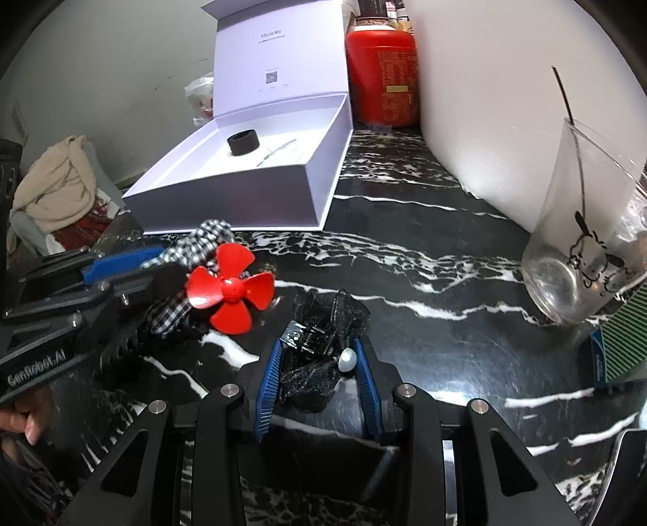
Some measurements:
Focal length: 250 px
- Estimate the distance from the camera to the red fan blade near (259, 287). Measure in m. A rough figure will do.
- About 0.14 m from the camera.
